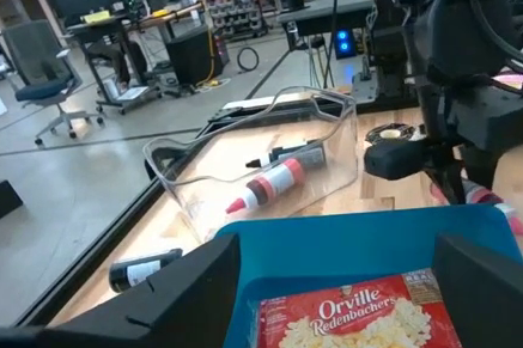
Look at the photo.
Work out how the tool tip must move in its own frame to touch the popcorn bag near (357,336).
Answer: Right by 3.0 cm, then down by 16.0 cm, then forward by 14.1 cm
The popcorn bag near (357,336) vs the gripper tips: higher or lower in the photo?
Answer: Lower
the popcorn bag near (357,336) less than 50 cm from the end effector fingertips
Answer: Yes
